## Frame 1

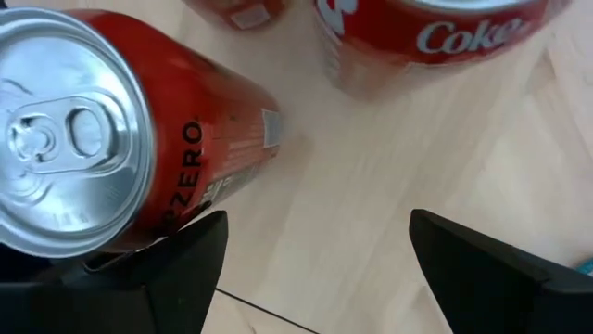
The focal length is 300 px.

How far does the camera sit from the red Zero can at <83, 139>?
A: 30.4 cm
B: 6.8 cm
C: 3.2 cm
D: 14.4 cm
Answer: B
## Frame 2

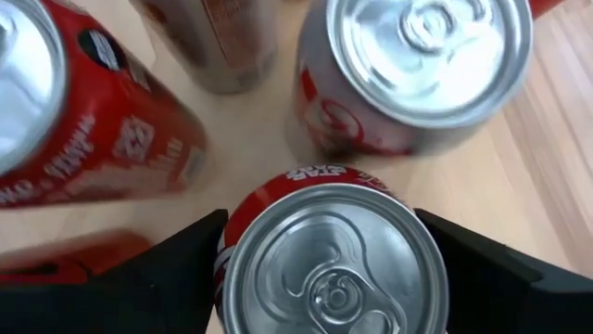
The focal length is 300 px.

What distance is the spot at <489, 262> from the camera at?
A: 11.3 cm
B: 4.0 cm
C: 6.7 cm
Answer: C
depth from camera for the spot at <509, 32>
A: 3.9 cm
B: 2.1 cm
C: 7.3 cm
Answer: C
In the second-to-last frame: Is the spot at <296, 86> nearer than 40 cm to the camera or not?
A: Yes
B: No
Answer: A
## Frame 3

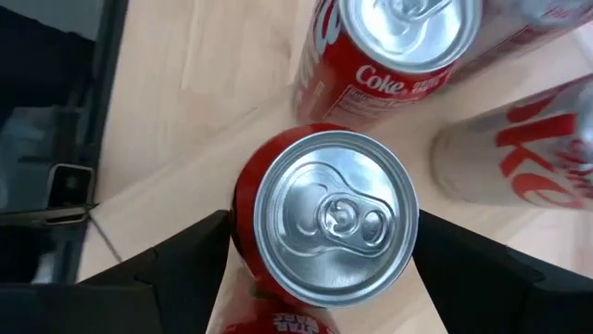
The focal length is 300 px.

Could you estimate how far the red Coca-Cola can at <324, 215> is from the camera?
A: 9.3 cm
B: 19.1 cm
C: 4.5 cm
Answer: A
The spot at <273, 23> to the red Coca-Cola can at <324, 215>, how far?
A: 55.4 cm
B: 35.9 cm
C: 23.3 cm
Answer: C
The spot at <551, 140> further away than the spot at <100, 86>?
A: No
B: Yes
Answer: A
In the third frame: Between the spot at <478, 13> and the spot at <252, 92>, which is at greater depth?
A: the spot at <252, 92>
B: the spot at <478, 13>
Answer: A
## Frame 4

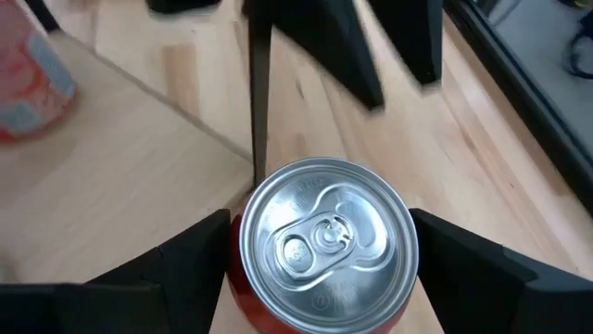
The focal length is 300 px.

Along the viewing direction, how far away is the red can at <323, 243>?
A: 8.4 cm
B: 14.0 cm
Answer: A
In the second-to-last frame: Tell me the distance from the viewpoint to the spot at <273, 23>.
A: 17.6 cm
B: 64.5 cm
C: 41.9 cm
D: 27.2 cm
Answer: D
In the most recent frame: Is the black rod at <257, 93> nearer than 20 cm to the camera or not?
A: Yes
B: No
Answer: A
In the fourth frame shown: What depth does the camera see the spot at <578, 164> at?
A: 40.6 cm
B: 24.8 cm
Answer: B
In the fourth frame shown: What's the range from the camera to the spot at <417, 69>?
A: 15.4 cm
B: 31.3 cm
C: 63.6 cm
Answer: A
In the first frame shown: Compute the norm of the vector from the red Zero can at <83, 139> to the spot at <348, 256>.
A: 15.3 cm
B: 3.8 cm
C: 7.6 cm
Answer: A
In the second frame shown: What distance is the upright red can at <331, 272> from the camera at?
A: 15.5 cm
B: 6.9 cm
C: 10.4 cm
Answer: B
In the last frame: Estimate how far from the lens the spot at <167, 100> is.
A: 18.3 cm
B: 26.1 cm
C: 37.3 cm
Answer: B
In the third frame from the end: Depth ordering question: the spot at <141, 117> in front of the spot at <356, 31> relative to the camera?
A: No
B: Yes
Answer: A
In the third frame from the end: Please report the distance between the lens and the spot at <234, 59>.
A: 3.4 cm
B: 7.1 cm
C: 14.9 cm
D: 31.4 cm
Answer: C
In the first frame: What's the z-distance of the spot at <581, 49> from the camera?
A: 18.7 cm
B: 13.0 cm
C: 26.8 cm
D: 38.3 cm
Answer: A
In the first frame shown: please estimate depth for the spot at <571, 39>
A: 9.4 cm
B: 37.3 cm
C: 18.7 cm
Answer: C
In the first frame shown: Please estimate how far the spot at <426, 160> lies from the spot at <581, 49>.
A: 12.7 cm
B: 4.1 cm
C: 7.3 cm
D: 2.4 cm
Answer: A
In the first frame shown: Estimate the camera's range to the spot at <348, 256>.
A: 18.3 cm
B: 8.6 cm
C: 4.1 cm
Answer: A
